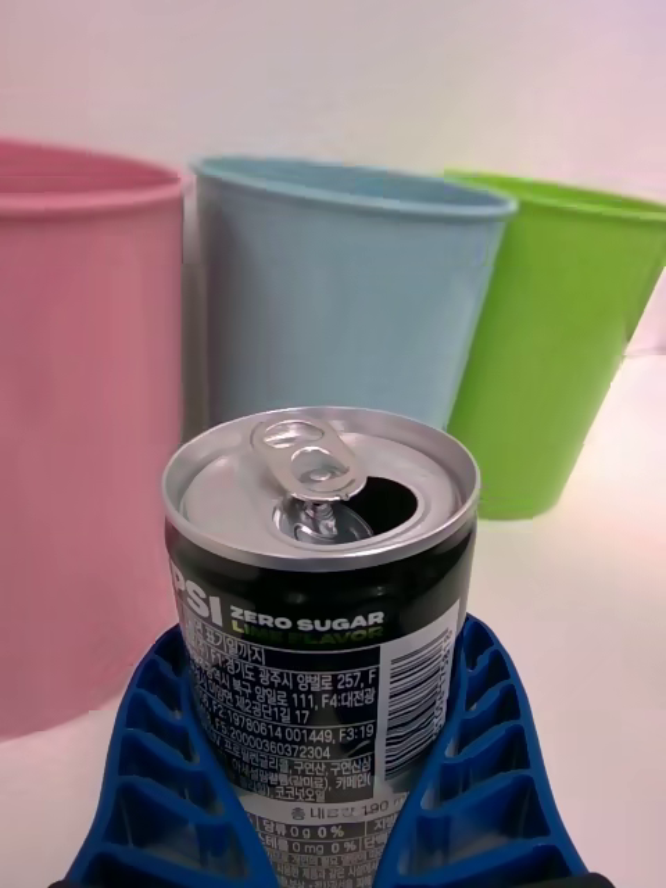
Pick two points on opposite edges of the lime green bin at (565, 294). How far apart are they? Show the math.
Real size: about 25.1 cm
Edges: (556, 185), (556, 502)
Size in the image = 502 - 185 = 317 px
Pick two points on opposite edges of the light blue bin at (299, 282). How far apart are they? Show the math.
Real size: about 13.6 cm
Edges: (207, 290), (484, 293)
Size in the image = sqrt((484 - 207)^2 + (293 - 290)^2) = 277 px
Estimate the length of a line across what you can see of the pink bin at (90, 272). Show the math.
Real size: about 25.6 cm
Edges: (91, 153), (91, 708)
Size in the image = 708 - 153 = 555 px
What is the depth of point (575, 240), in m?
0.304
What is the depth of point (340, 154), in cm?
36.3
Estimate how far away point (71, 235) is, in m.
0.148
